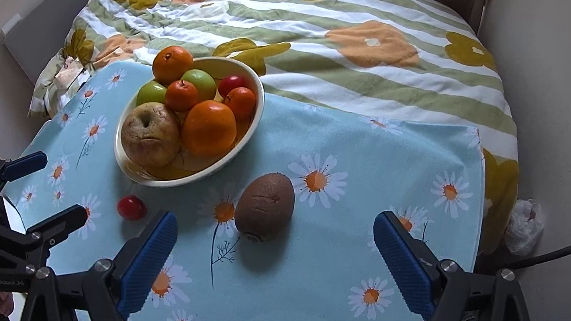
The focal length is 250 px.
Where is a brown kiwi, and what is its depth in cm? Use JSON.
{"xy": [265, 206], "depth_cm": 19.9}
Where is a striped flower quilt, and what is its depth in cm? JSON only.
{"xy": [352, 41], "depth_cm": 65.3}
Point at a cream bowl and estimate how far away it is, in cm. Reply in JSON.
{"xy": [260, 101], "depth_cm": 26.4}
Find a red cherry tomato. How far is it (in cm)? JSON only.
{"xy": [131, 207], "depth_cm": 22.3}
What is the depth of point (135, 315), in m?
0.178
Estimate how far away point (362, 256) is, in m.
0.196
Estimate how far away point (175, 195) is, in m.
0.253
